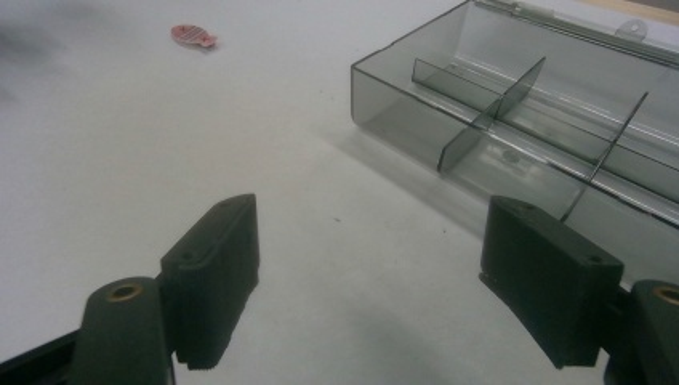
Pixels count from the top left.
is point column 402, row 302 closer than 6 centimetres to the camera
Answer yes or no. No
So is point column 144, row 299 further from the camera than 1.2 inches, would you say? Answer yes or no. Yes
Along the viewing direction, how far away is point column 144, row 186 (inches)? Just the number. 7.6
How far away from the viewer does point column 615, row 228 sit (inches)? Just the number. 6.6
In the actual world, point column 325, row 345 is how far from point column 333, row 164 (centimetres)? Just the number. 9.9
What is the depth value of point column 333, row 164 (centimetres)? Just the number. 20.1
